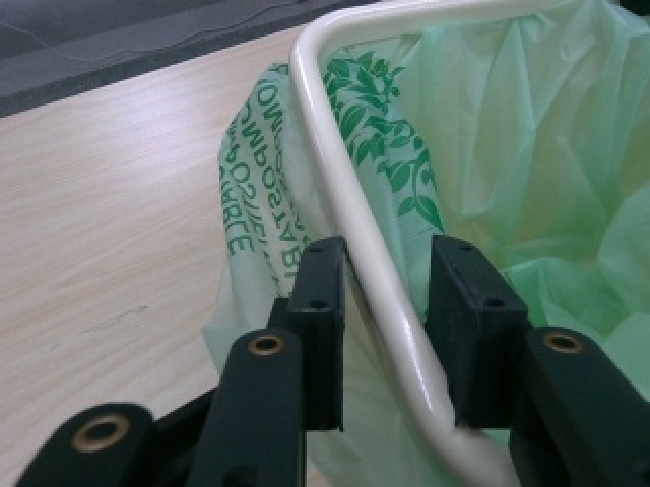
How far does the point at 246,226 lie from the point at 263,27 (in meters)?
1.604

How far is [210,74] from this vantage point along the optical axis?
0.369 m

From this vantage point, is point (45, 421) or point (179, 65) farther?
point (179, 65)

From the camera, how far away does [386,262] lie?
0.283 ft

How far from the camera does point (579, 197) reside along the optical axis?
0.192m

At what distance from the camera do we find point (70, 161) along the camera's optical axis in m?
0.318

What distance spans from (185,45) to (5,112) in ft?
1.852

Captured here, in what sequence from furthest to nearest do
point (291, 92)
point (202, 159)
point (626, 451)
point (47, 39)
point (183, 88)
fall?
point (47, 39)
point (183, 88)
point (202, 159)
point (291, 92)
point (626, 451)

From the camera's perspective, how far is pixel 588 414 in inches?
2.05

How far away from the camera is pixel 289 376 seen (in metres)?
0.061

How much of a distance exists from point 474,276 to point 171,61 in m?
1.569

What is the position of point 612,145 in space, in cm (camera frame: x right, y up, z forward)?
(12.0, 4.1, 17.5)

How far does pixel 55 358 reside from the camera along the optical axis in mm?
239

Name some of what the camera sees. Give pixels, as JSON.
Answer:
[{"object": "bag film", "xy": [256, 191]}]

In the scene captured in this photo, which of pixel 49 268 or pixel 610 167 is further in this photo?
pixel 49 268

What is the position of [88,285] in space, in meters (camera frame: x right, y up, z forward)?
(-0.137, -0.024, 0.263)

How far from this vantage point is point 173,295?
0.845ft

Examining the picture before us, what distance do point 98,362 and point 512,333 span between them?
0.755ft
